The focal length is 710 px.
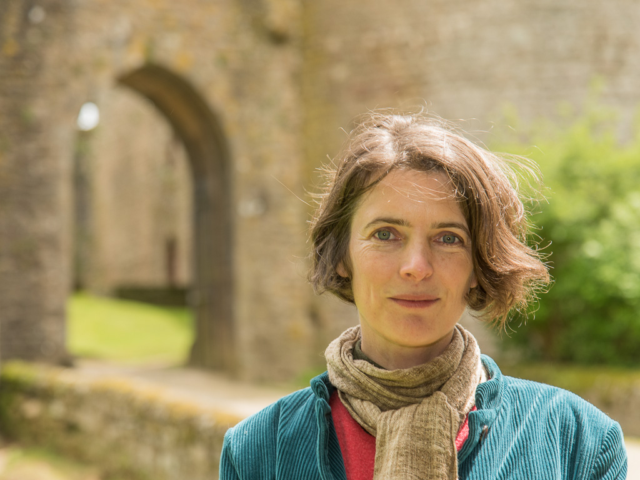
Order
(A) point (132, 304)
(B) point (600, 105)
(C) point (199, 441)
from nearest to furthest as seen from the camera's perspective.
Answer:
(C) point (199, 441) < (B) point (600, 105) < (A) point (132, 304)

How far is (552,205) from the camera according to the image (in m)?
6.54

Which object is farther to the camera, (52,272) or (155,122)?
(155,122)

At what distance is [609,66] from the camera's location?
8009 millimetres

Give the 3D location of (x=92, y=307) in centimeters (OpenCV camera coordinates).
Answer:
(-491, 145, 1533)

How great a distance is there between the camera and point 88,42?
7541 millimetres

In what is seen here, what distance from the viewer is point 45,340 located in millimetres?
7284

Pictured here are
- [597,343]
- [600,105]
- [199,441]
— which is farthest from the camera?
[600,105]

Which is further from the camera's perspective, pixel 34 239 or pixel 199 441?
pixel 34 239

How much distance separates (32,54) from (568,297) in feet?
19.0

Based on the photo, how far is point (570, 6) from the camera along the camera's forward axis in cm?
793

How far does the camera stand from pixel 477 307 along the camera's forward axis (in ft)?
4.62

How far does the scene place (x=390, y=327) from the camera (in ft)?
4.23

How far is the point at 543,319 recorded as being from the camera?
22.0ft

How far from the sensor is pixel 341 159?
4.68 feet

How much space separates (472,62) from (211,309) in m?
4.41

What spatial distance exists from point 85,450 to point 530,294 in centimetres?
496

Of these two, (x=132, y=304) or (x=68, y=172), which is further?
(x=132, y=304)

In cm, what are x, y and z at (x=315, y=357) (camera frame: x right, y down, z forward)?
(-6, 144, 877)

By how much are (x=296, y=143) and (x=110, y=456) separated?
473 centimetres

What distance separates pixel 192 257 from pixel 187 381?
2.25 meters

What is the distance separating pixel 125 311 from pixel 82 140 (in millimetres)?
6285

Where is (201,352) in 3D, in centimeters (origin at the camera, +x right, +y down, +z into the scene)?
(-155, 147, 930)
